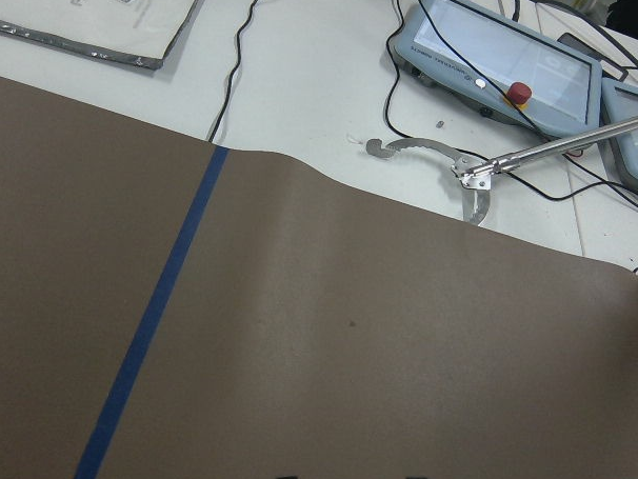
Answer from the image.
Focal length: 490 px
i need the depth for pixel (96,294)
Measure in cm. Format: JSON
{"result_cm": 28.4}
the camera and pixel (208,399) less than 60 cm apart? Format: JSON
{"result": true}
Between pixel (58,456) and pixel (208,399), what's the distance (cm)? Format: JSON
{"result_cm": 7.5}
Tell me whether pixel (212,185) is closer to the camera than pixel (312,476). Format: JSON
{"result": false}
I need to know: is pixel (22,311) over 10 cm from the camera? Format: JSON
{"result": true}
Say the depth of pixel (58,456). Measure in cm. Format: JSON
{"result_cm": 23.4}
